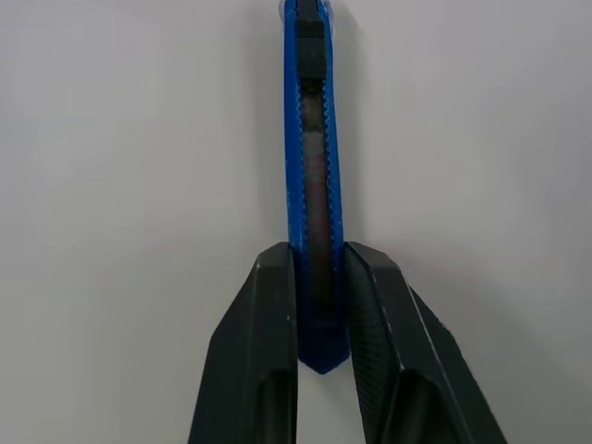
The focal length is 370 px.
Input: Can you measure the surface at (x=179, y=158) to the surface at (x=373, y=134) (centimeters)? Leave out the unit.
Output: 5.8
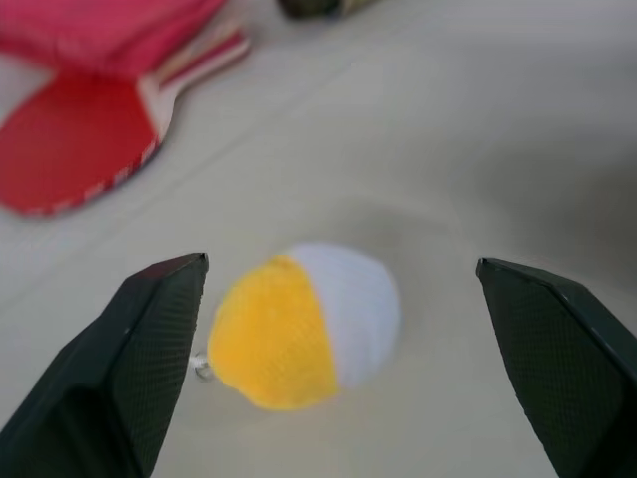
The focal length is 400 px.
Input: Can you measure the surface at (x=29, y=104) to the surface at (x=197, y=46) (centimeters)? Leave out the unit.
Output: 19.4
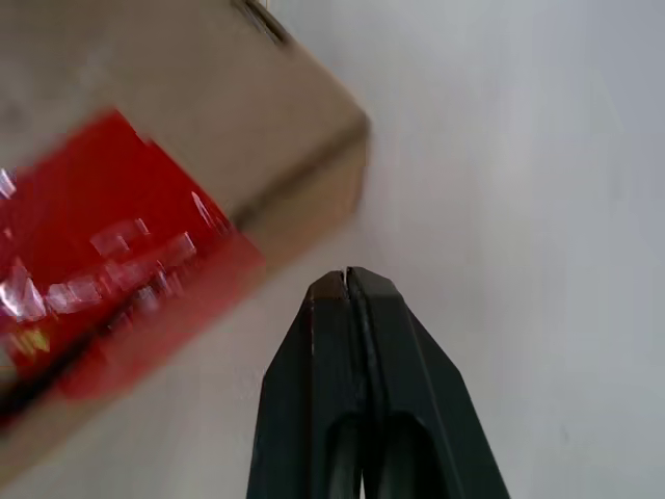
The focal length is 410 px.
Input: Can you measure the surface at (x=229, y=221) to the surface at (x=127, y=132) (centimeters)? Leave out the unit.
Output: 3.6
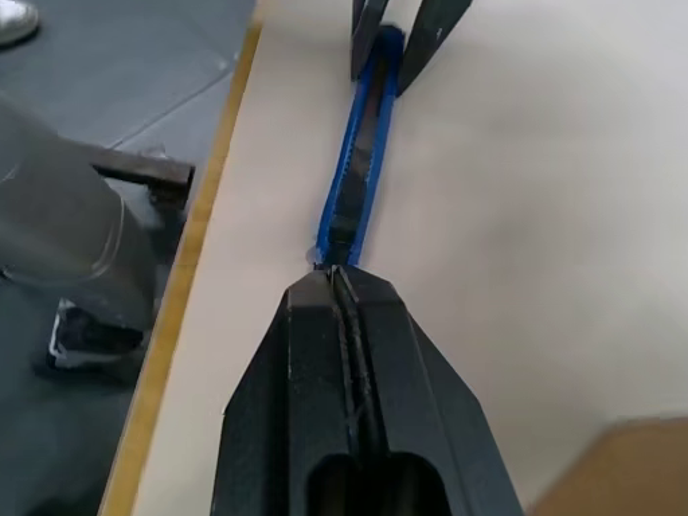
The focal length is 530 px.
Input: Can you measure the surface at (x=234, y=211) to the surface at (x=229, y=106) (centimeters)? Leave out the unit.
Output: 3.9
